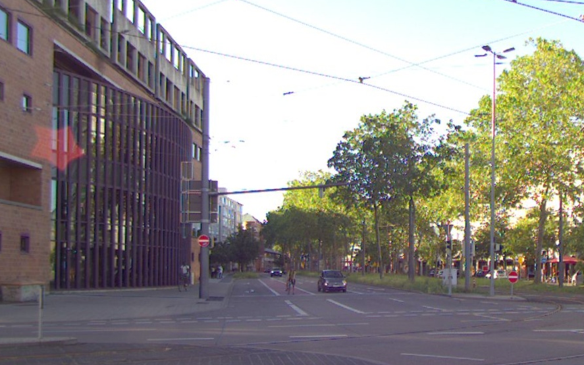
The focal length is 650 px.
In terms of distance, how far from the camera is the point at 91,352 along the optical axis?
11250mm

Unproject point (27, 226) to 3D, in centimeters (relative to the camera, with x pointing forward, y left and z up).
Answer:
(3372, 1289, -221)

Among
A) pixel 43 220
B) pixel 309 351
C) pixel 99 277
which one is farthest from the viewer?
pixel 99 277

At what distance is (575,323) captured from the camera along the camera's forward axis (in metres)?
16.5

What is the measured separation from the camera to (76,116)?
3832cm

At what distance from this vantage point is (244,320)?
1836 cm

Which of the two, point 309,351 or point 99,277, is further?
point 99,277

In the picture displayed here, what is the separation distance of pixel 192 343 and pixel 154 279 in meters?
31.8

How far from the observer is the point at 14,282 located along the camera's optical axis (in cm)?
3026

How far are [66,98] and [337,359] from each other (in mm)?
31743

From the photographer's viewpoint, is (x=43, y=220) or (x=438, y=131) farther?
(x=438, y=131)

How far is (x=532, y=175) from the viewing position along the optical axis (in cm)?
4960

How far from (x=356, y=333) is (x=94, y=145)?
28.7m

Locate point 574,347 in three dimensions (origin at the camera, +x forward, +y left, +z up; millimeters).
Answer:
(11592, -5384, -3000)

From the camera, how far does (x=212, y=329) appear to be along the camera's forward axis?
15655 mm

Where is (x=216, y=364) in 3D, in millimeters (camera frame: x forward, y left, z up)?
(9791, 1132, -2641)

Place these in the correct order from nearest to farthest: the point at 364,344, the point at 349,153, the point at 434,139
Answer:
the point at 364,344 < the point at 434,139 < the point at 349,153

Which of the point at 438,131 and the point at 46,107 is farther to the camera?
the point at 438,131

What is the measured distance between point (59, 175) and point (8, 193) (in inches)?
121

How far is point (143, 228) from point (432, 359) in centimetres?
3448

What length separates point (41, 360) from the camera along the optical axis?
1055cm

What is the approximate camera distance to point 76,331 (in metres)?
15.0

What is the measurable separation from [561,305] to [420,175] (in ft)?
73.8
